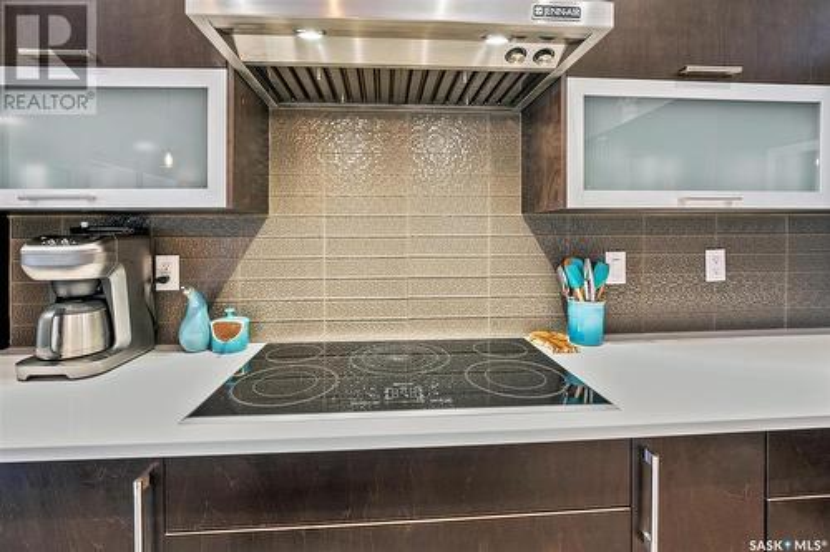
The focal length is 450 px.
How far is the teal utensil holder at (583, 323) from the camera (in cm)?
141.7
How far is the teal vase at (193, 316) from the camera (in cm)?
133.7
